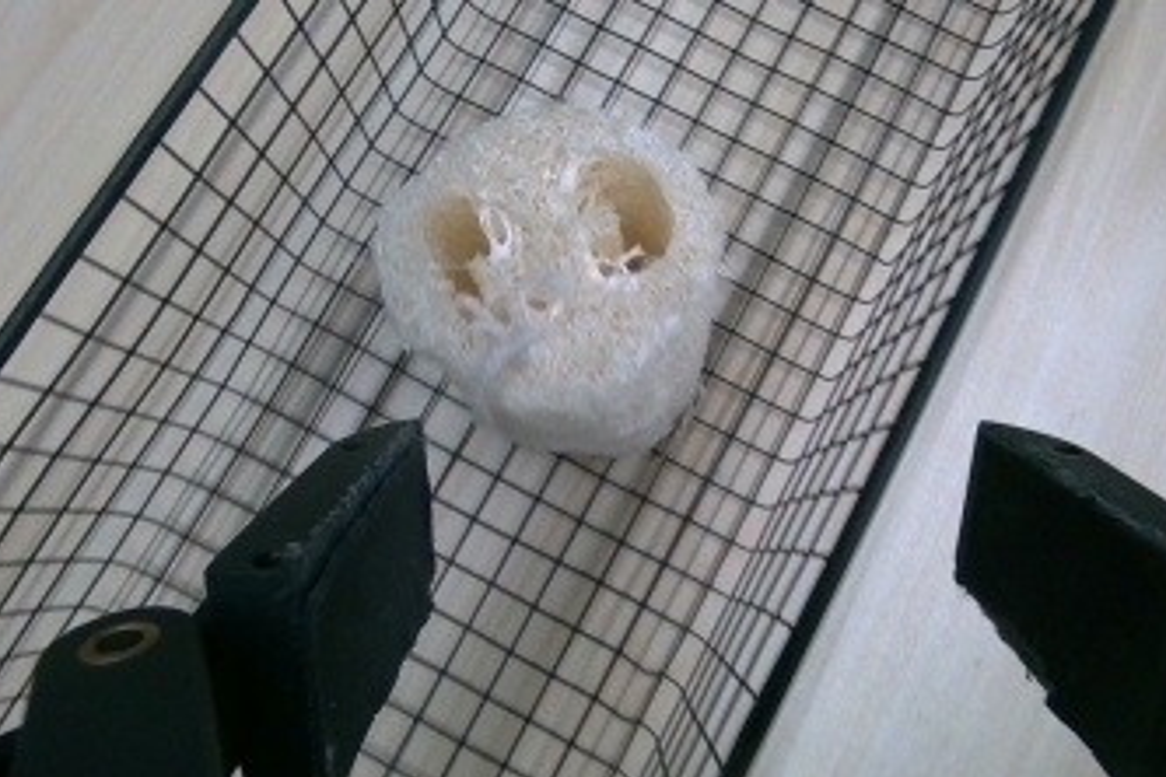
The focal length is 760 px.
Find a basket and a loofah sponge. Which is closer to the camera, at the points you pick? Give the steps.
Basket: pixel (194, 355), depth ≈ 20.8 cm
Loofah sponge: pixel (551, 236), depth ≈ 13.3 cm
Compare the depths: 13.3 < 20.8
Answer: loofah sponge
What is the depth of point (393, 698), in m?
0.197
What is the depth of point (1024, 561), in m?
0.087
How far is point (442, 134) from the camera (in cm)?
22.1
